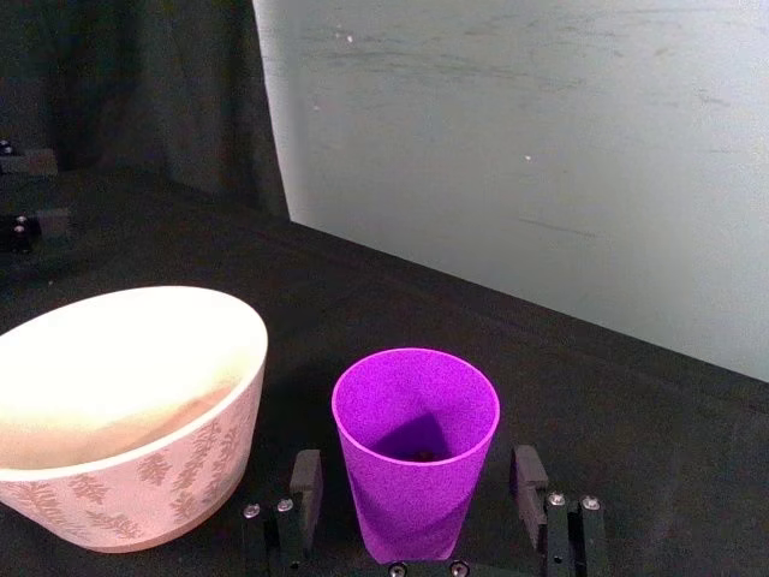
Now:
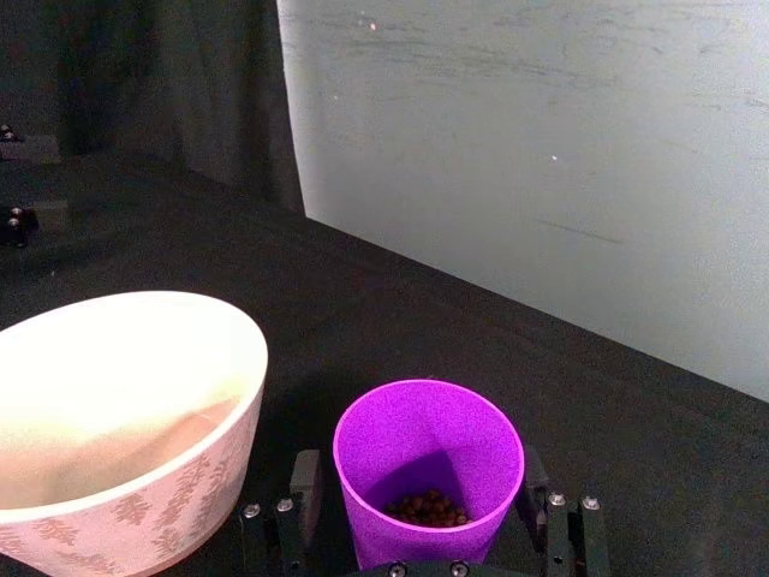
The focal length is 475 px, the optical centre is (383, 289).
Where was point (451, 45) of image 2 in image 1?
[425, 53]
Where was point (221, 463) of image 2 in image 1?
[231, 430]
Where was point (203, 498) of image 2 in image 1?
[215, 464]
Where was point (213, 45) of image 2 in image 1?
[195, 60]
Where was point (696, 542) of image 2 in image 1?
[662, 490]
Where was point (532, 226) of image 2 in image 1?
[511, 224]
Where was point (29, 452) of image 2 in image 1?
[46, 438]
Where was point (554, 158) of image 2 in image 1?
[528, 158]
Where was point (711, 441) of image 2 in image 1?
[676, 404]
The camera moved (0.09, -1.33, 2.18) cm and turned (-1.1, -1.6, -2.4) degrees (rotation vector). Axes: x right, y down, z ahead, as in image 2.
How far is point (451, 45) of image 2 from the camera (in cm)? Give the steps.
Match in image 1: (425, 53)
Lens distortion: small
Corrected for the turn = (425, 53) rotated by (1.1, 1.6, 2.4) degrees = (449, 43)
Shift in x = 449 - 451 = -2 px, too small to triangulate
Depth: about 65.7 cm
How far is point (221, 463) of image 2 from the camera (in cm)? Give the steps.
Match in image 1: (231, 430)
Lens distortion: small
Corrected for the turn = (231, 430) rotated by (1.1, 1.6, 2.4) degrees = (241, 413)
Shift in y = 413 - 463 = -50 px
Pixels from centre = 413 - 289 = 124 px
Depth = (focal length * move down - pixels from centre * move ahead) / shift = (475 * (-1.33) - 124 * 2.18) / (-50) = (-631.75 - 270.32) / (-50) = -902.07 / (-50) = 18.0 cm
